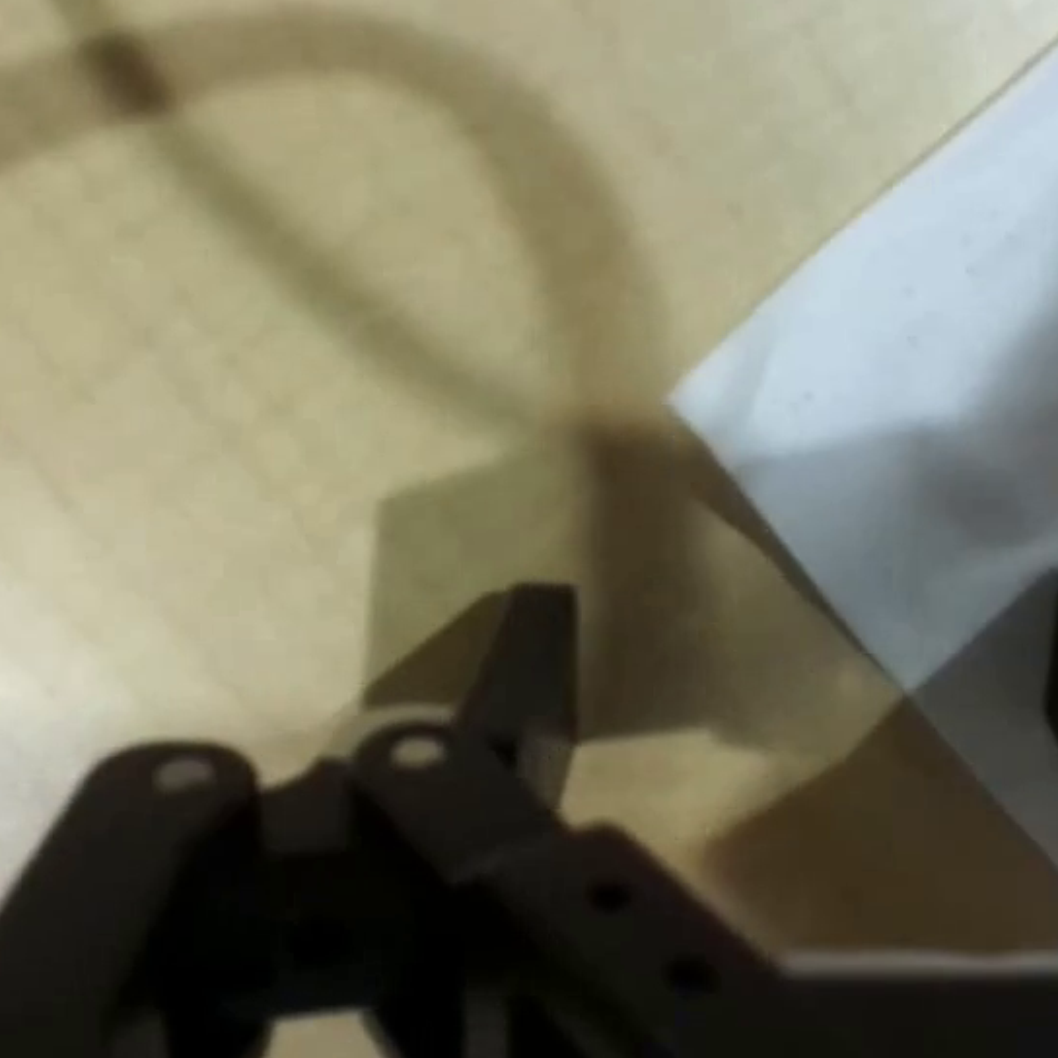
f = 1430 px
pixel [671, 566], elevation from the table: 0.0 cm.
